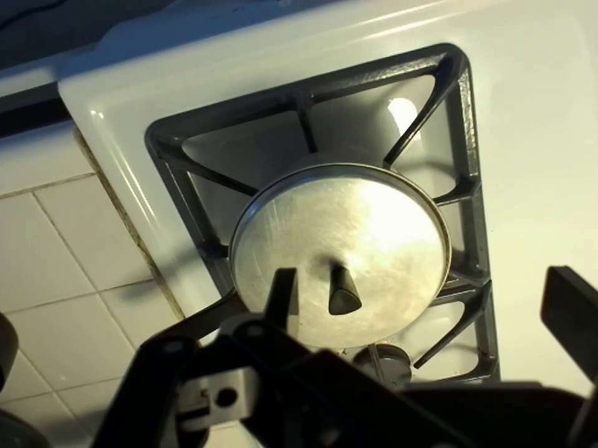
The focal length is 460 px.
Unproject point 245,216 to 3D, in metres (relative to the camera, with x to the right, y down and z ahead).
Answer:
(-0.036, -0.005, 0.314)

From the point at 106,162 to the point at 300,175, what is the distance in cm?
18.6

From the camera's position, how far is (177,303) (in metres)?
0.469

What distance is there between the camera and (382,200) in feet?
0.971

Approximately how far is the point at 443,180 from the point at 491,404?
342 millimetres

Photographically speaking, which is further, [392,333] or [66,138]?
[66,138]

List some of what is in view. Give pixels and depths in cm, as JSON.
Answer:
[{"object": "pot", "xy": [385, 230], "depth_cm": 30.6}, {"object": "stove", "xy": [559, 155], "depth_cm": 37.9}]

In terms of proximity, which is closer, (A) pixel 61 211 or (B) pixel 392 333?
(B) pixel 392 333

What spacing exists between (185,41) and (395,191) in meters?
0.192

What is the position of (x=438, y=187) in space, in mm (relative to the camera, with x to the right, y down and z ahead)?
(128, -34, 411)

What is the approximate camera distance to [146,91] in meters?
0.362

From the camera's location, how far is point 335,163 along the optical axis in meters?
0.297

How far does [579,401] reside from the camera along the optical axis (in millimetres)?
88

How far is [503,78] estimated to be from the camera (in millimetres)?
349

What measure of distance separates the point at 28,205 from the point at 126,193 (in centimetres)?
8.5

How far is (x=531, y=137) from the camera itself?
1.220 ft

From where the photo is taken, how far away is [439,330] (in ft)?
1.690
